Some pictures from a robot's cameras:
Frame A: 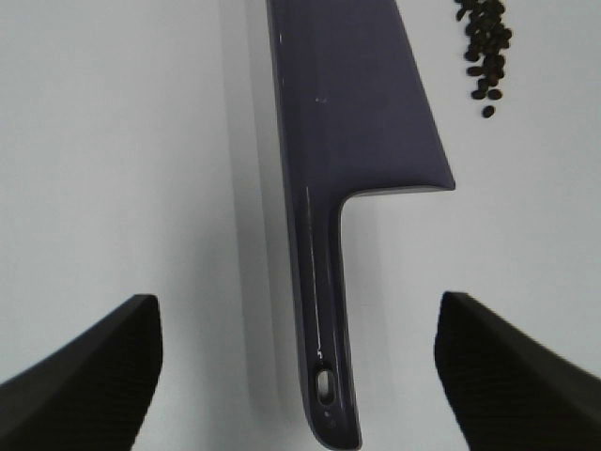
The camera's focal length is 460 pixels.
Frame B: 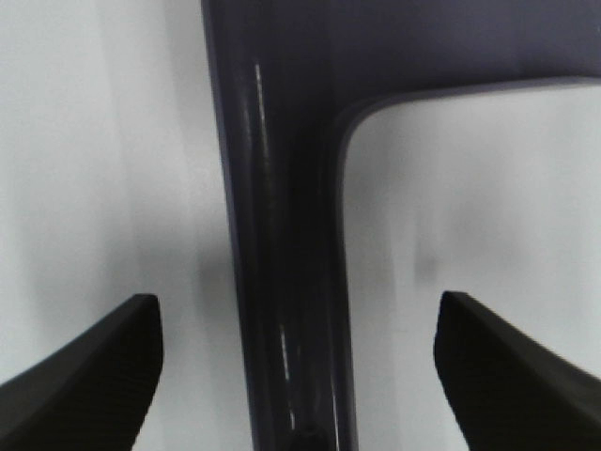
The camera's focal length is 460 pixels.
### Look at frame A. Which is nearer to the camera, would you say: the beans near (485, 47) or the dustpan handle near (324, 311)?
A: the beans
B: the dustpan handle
B

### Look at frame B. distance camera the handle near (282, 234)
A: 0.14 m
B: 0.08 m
A

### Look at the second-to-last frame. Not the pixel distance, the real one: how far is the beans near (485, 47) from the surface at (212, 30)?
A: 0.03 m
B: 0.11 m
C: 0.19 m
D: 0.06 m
C

